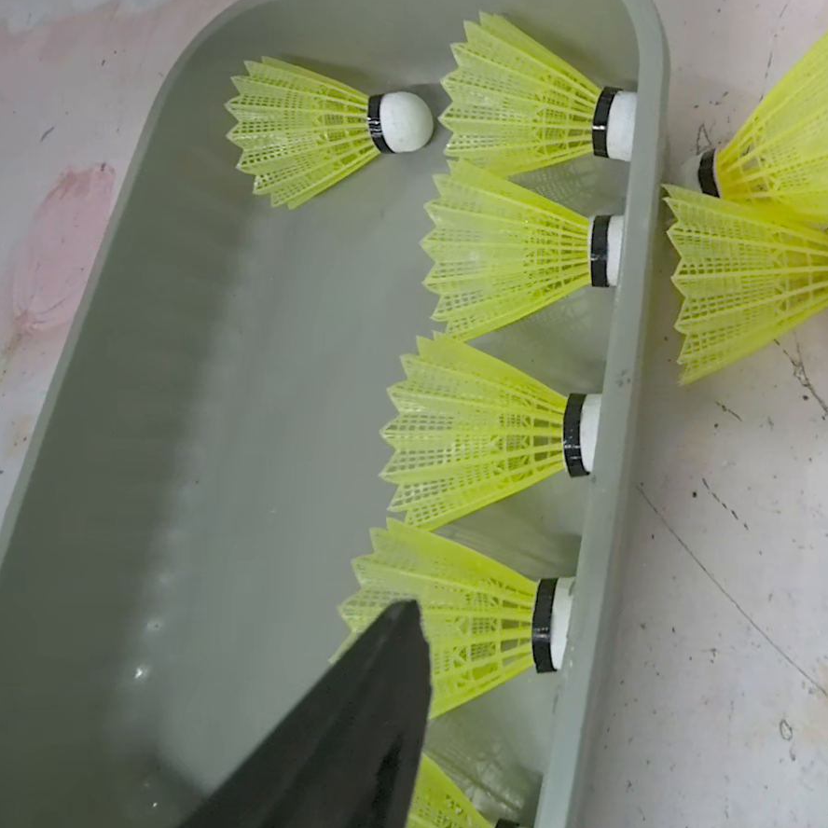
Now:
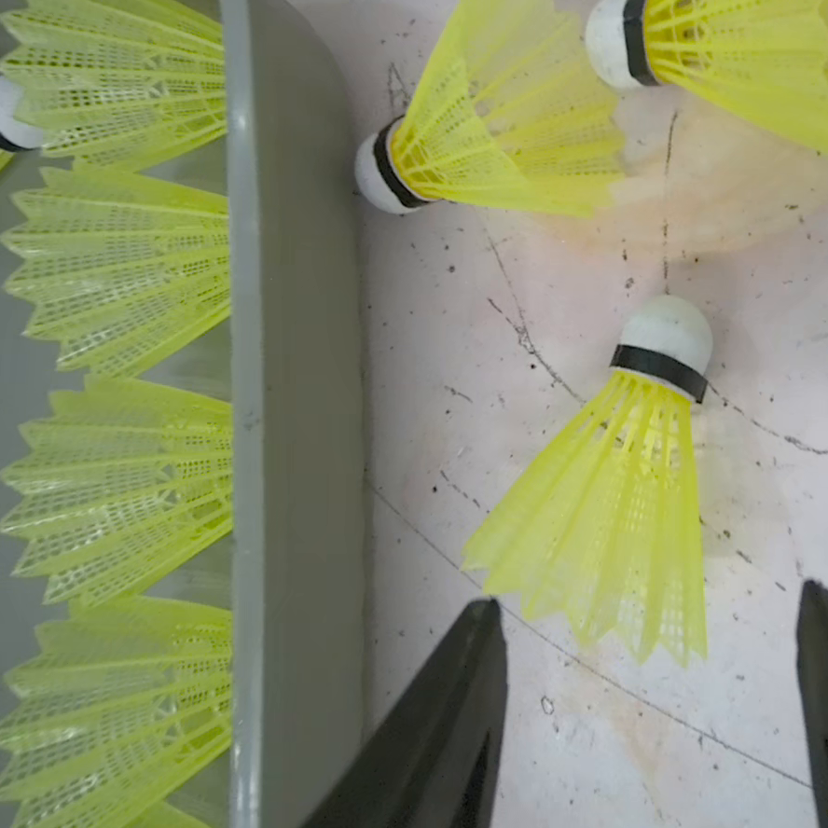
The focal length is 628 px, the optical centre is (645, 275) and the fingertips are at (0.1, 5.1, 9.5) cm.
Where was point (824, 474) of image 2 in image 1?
out of view
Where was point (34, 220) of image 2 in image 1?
[444, 197]
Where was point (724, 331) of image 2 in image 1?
out of view
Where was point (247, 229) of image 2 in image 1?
[641, 226]
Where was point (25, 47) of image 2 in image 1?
[461, 69]
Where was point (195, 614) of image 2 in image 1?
[480, 558]
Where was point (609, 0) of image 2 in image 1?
out of view
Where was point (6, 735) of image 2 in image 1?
[351, 612]
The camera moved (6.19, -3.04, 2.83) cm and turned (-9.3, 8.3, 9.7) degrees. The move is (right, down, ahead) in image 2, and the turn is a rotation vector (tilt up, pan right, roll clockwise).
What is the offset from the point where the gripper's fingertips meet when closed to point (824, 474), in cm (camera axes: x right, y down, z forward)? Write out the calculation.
Match in image 1: out of view, so can't triangulate
Estimated depth ~ 17.4 cm
Right of the camera ~ 5.0 cm
Down from the camera ~ 5.1 cm
From the fingertips = (right, down, depth) - fingertips = (5.0, 5.1, 17.4) - (0.1, 5.1, 9.5) = (4.9, 0.0, 7.9) cm
If I closed now, would that point be between the fingertips? no
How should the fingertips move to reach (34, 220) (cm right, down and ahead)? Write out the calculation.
Match in image 1: (444, 197)
Lens distortion: small
Corrected for the turn = (444, 197) rotated by (9.3, -8.3, -9.7) degrees = (309, 130)
Parallax in x = 309 - 34 = 275 px
Pixels from centre = 309 - 645 = -336 px
Depth = (focal length * move right - pixels from centre * move ahead) / parallax = (628 * 6.19 - (-336) * 2.83) / 275 = (3887.32 - (-950.88)) / 275 = 4838.2 / 275 = 17.6 cm
Right of the camera ~ -17.2 cm
Down from the camera ~ -1.4 cm
From the fingertips = (right, down, depth) - fingertips = (-17.2, -1.4, 17.6) - (0.1, 5.1, 9.5) = (-17.3, -6.5, 8.1) cm
If I closed now, would that point be between the fingertips? no
